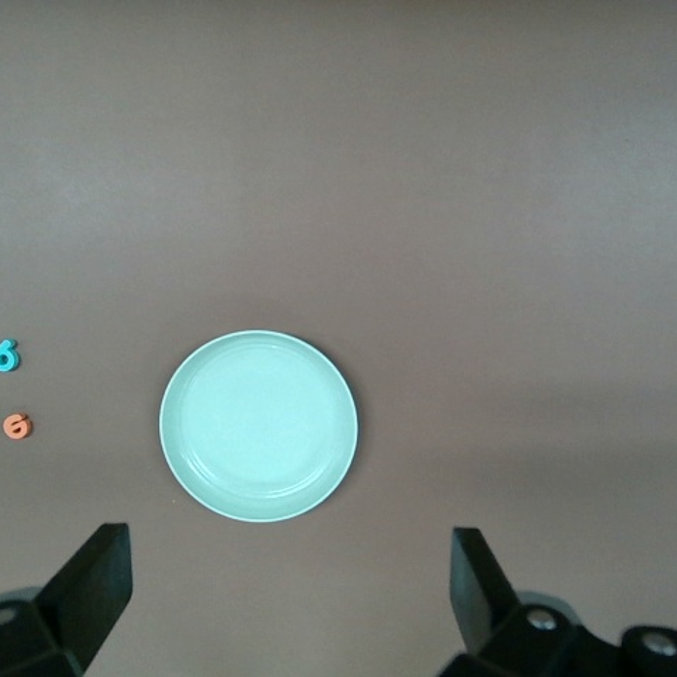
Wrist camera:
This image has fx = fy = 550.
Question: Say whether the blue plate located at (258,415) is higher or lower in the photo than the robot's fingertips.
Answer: Higher

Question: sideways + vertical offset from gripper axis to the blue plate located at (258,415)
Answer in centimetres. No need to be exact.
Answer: Left: 6 centimetres; down: 6 centimetres

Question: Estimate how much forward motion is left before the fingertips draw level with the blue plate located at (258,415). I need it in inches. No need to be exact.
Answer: 16 inches

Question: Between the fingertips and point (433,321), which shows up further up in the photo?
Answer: Point (433,321)

